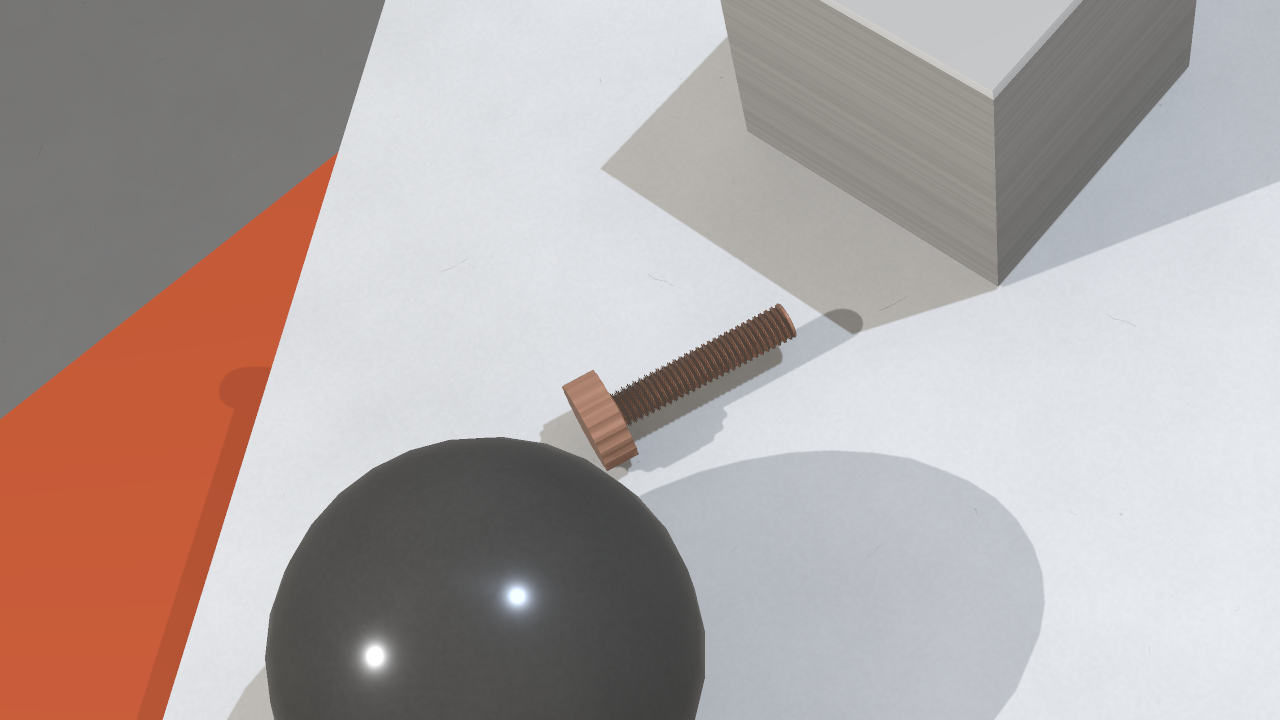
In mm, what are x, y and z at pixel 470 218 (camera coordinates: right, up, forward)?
(-28, 23, 336)

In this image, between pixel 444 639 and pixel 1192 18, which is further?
pixel 1192 18

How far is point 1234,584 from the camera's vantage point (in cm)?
28.6

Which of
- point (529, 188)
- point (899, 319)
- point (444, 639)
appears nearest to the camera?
point (444, 639)

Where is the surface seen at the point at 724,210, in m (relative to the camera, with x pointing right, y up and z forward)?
(0.014, 0.024, 0.329)

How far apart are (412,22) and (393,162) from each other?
29 millimetres

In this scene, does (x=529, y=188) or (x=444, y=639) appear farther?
(x=529, y=188)

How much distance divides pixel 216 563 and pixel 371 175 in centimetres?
7.2

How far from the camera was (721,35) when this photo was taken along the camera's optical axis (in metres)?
0.346

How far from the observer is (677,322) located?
320 millimetres

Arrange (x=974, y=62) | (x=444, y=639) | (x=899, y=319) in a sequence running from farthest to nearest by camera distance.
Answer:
(x=899, y=319), (x=974, y=62), (x=444, y=639)

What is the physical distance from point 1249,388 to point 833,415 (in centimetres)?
6.0

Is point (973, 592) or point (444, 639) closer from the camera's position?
point (444, 639)

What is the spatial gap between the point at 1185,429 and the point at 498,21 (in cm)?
13.6

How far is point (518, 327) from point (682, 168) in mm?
38

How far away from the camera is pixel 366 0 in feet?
5.782

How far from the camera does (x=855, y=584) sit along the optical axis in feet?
0.967

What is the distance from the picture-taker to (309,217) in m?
0.707

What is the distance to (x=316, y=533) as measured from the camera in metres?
0.258

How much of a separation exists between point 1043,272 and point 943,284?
0.015m

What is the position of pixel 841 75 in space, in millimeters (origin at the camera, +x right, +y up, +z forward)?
(29, 41, 296)

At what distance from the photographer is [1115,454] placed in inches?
11.72

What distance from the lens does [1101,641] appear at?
0.934 feet
